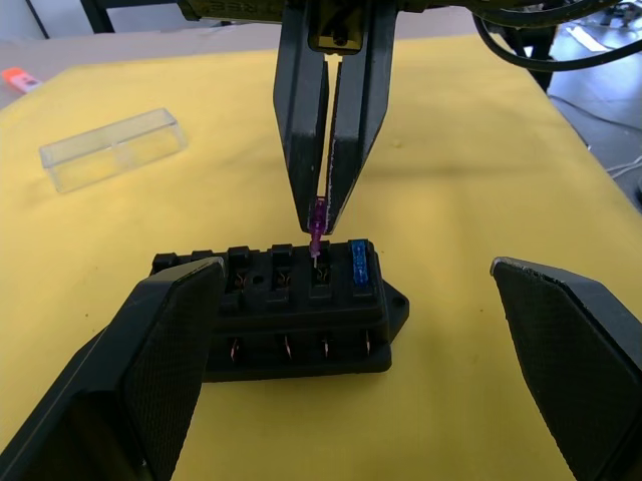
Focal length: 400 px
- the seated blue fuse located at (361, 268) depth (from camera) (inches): 5.6
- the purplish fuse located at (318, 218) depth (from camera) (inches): 5.1
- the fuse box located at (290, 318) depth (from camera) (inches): 5.3
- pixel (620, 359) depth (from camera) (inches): 2.4
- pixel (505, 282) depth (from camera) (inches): 3.8
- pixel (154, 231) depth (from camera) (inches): 8.8
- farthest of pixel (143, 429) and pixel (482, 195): pixel (482, 195)
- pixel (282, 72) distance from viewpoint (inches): 4.8
